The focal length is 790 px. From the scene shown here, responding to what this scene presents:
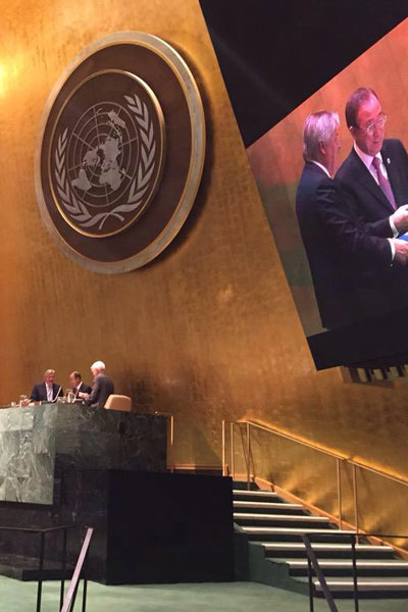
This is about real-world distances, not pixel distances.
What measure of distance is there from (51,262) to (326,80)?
6449 mm

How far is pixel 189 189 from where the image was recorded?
1114 cm

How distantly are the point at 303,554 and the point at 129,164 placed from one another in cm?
652

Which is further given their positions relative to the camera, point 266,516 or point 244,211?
point 244,211

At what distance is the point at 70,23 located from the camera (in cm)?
1305

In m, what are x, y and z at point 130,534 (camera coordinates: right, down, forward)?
(-0.70, 2.17, 7.48)

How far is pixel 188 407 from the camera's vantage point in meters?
11.2

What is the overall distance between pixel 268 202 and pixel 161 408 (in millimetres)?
3746

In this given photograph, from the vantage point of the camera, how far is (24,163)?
13641 mm

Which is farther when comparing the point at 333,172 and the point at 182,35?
the point at 182,35

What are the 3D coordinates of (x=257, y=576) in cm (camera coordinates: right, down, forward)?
(53, 270, 787)

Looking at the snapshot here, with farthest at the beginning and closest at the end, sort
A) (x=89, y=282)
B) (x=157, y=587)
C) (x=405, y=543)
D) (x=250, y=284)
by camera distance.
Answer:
1. (x=89, y=282)
2. (x=250, y=284)
3. (x=405, y=543)
4. (x=157, y=587)

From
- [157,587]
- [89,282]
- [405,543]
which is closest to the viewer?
[157,587]

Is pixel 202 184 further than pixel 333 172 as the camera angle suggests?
Yes

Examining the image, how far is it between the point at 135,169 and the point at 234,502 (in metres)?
5.31

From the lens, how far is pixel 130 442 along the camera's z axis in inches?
345

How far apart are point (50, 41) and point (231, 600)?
10.0 m

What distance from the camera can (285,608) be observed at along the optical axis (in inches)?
249

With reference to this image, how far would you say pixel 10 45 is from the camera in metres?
14.0

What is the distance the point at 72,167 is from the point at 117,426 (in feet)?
18.3

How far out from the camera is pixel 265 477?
10266 mm

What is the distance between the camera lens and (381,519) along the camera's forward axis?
8.98 meters

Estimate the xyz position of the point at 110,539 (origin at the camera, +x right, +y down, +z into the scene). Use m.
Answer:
(-0.87, 2.17, 7.34)
